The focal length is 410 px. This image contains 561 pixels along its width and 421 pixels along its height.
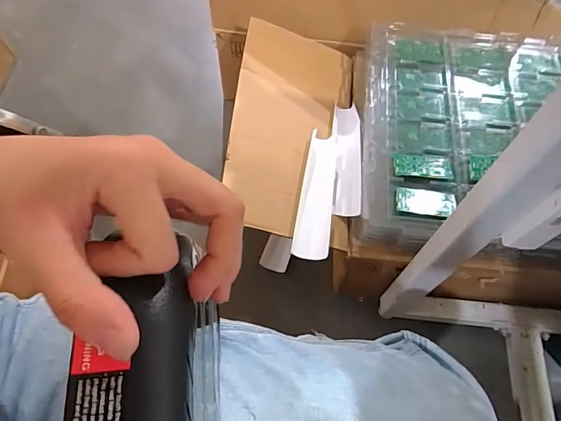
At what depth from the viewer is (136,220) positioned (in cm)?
16.6

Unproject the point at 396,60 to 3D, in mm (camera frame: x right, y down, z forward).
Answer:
(224, -290, 788)

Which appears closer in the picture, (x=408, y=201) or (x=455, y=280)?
(x=408, y=201)

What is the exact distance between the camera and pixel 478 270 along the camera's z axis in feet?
2.311

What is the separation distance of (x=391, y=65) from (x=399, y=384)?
647mm

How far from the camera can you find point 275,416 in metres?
0.277

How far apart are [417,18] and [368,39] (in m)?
0.108

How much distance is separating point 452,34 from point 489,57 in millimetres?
83

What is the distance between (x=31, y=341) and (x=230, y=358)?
0.457ft

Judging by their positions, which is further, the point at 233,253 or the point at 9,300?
the point at 9,300

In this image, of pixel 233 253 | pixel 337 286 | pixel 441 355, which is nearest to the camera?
pixel 233 253

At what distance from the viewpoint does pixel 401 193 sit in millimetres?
655

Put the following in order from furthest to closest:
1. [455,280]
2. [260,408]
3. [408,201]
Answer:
[455,280] → [408,201] → [260,408]

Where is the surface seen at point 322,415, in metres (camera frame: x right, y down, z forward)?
(0.029, 0.139, 0.278)

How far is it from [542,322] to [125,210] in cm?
87.1

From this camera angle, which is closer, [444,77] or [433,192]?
[433,192]

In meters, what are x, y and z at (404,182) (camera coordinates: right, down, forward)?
(0.201, -0.046, 0.666)

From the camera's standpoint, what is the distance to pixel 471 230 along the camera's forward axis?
45.5 centimetres

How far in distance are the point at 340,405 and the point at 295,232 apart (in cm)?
39.8

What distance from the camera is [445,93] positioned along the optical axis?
2.472 feet

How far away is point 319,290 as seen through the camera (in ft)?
2.987

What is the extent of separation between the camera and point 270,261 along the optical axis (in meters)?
0.926

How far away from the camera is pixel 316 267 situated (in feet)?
2.996
